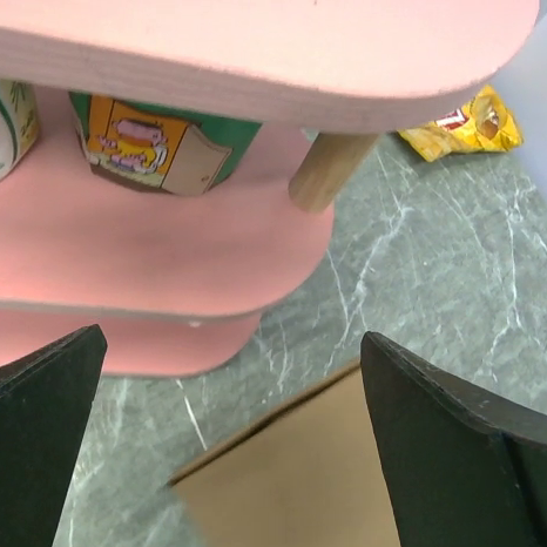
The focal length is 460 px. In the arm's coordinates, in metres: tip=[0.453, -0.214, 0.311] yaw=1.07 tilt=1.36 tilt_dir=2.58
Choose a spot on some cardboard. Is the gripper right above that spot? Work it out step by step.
Cardboard: pixel (292, 492)
Spot straight below the gripper: (153, 449)
Gap right in the picture ~ 0.123 m
Gap up in the picture ~ -0.032 m
Picture right, in the arm's axes = (cos(yaw), sin(yaw)) = (cos(1.07), sin(1.07)) = (0.480, 0.877)
Picture up, in the arm's axes = (-sin(yaw), cos(yaw)) = (-0.877, 0.480)
Move = gap right * picture right + gap up * picture up = 0.123 * (0.480, 0.877) + (-0.032) * (-0.877, 0.480) = (0.087, 0.093) m
New position = tip + move = (0.453, -0.214) + (0.087, 0.093) = (0.540, -0.121) m
Length of the move = sqrt(0.087**2 + 0.093**2) = 0.127 m
Lined up (within 0.02 m)? 0.127 >= 0.02, so no
